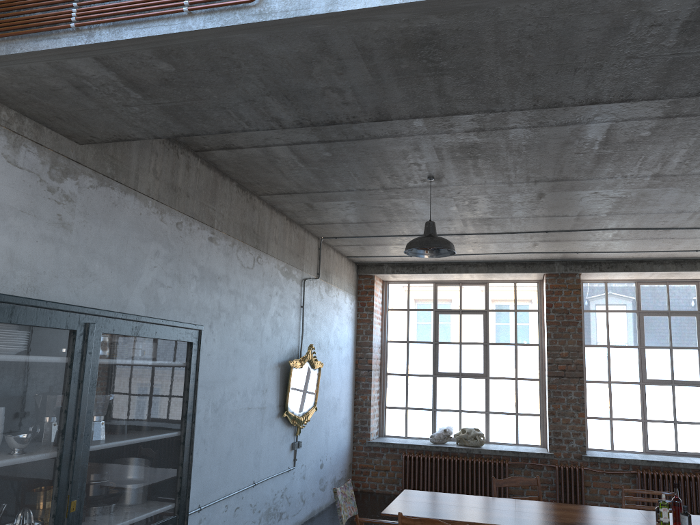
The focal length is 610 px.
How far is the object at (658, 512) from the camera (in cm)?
486.9
